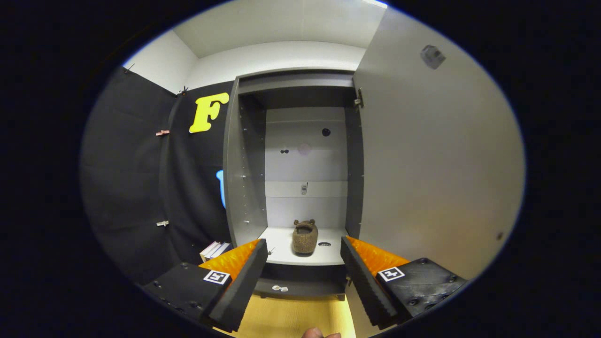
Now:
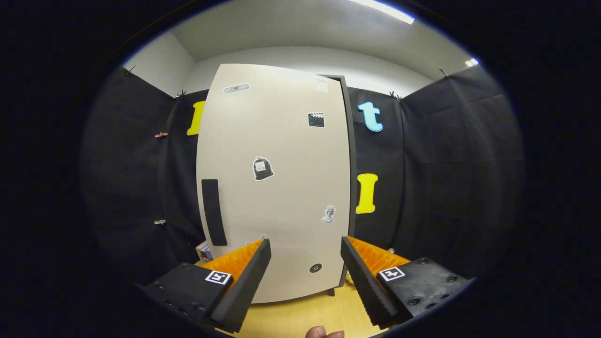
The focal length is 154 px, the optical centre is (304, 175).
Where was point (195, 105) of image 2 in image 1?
[198, 101]
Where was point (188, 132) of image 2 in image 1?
[191, 129]
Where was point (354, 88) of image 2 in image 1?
hidden
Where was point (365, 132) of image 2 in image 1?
hidden
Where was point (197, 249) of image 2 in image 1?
[202, 255]
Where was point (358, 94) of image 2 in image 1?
hidden
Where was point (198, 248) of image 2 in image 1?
[203, 253]
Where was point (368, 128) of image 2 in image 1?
hidden
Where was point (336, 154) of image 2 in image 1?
moved
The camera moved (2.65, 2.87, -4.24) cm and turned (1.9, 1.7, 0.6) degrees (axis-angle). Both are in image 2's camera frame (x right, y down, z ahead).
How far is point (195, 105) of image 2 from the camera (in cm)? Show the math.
In image 1: (198, 101)
Lens distortion: too large to triangulate
Depth by eye ≈ 75.1 cm
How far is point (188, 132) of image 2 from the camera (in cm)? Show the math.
In image 1: (191, 129)
Lens distortion: too large to triangulate
Depth by eye ≈ 75.6 cm
